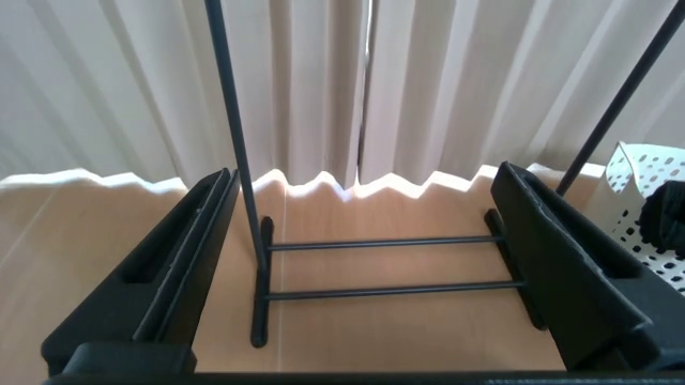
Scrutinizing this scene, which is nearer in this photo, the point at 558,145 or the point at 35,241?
the point at 35,241

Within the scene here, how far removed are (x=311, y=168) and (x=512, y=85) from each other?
69.0 cm

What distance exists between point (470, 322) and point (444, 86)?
682 mm

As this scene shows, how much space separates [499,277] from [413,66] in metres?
0.674

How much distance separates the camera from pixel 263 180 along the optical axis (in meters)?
1.265

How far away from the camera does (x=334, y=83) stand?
40.17 inches

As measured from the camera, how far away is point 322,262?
107.3 centimetres

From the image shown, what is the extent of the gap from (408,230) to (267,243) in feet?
1.511

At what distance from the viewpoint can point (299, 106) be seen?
1.031 metres

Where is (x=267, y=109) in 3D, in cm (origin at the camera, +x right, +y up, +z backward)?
(-21.8, 24.7, -105.8)

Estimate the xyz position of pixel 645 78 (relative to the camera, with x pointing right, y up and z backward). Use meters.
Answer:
(0.950, 0.349, -1.080)

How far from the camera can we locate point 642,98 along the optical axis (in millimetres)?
1137

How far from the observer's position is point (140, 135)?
111.4cm

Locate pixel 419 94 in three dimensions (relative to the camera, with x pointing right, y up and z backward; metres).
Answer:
(0.241, 0.294, -1.065)

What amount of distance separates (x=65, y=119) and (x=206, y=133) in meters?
0.427

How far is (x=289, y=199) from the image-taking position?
125.5cm

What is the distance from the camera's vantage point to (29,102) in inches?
40.83

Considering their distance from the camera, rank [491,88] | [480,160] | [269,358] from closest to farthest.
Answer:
[269,358] < [491,88] < [480,160]

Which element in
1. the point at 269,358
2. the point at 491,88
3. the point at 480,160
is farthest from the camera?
the point at 480,160

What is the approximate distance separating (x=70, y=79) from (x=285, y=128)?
612 millimetres

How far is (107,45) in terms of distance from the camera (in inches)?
35.72

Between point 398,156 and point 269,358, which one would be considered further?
point 398,156
